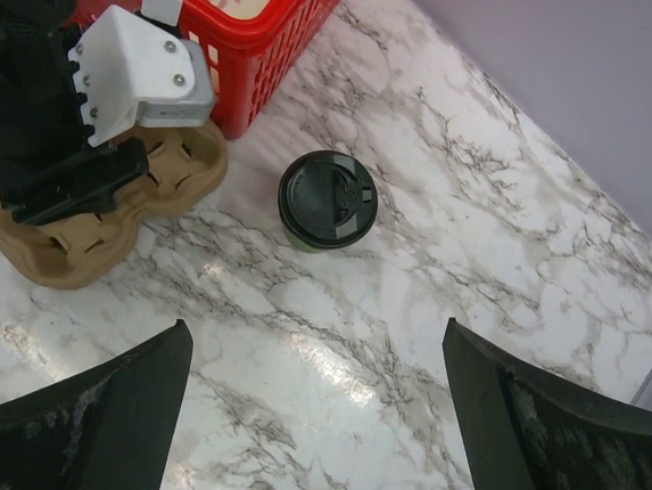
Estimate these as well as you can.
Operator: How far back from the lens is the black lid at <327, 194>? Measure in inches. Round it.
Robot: 15 inches
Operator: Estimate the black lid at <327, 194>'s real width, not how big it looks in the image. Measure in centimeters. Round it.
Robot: 9 centimeters
